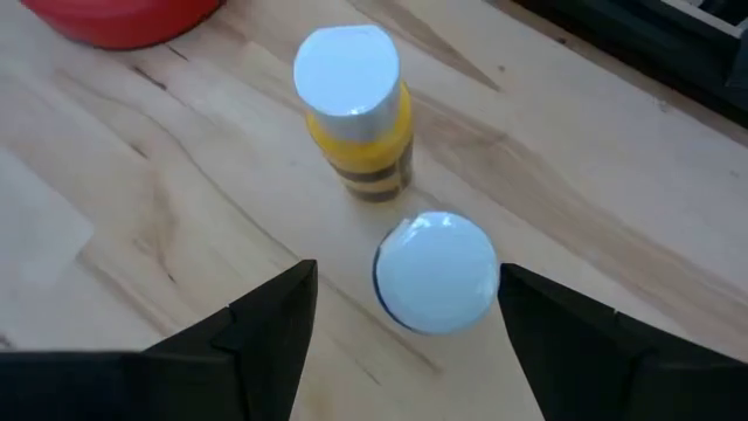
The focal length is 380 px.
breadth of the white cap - 28 mm
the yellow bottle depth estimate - 92 mm
